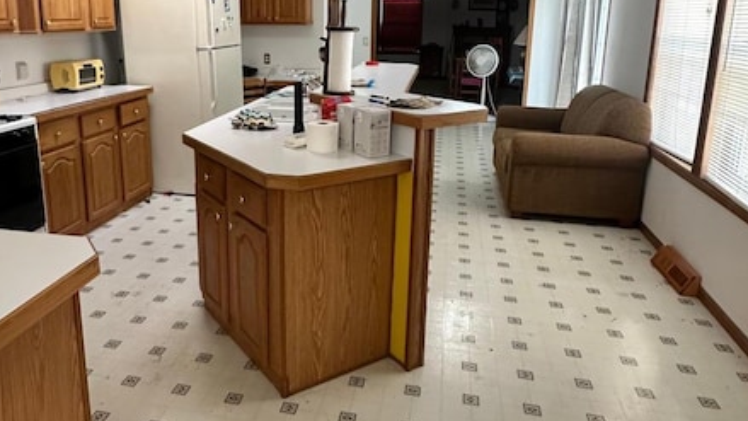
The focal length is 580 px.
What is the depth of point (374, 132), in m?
2.354
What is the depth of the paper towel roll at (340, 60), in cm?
320.3
